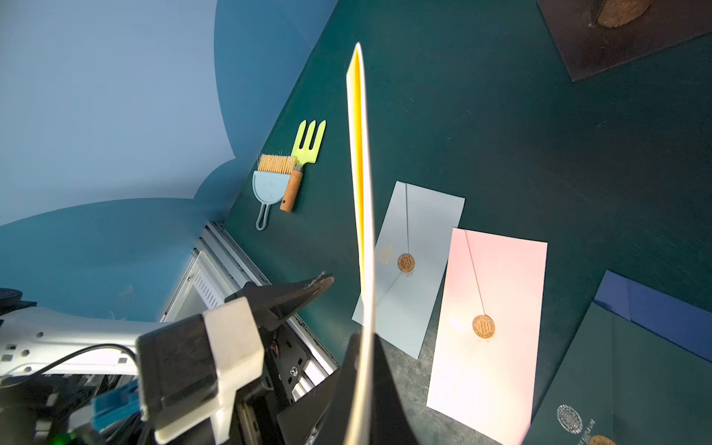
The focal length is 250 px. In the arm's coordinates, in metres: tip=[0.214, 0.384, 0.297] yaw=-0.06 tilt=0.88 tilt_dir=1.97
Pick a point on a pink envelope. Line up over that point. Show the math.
Pink envelope: at (480, 391)
Spot straight below the gripper: (455, 309)
Gap right in the picture ≈ 0.019 m
Gap up in the picture ≈ -0.088 m
Picture right, in the arm's axes = (cos(yaw), sin(yaw)) = (cos(-0.06), sin(-0.06)) = (0.998, -0.060)
Picture up, in the arm's axes = (-sin(yaw), cos(yaw)) = (0.060, 0.998)
Move = gap right × picture right + gap up × picture up = 0.019 × (0.998, -0.060) + (-0.088) × (0.060, 0.998) = (0.014, -0.089) m
Goal = tip + move = (0.214, 0.384) + (0.014, -0.089) = (0.228, 0.295) m
Length of the move = √(0.014² + (-0.089)²) = 0.090 m
Lined up to begin with (within 0.02 m)? 0.090 ≥ 0.02, so no
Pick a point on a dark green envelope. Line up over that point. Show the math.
Dark green envelope: at (631, 388)
Spot straight below the gripper: (455, 309)
Gap right in the picture ≈ 0.157 m
Gap up in the picture ≈ -0.064 m
Picture right, in the arm's axes = (cos(yaw), sin(yaw)) = (cos(-0.06), sin(-0.06)) = (0.998, -0.060)
Picture up, in the arm's axes = (-sin(yaw), cos(yaw)) = (0.060, 0.998)
Move = gap right × picture right + gap up × picture up = 0.157 × (0.998, -0.060) + (-0.064) × (0.060, 0.998) = (0.153, -0.073) m
Goal = tip + move = (0.214, 0.384) + (0.153, -0.073) = (0.367, 0.311) m
Length of the move = √(0.153² + (-0.073)²) = 0.170 m
Lined up to begin with (within 0.02 m)? 0.170 ≥ 0.02, so no
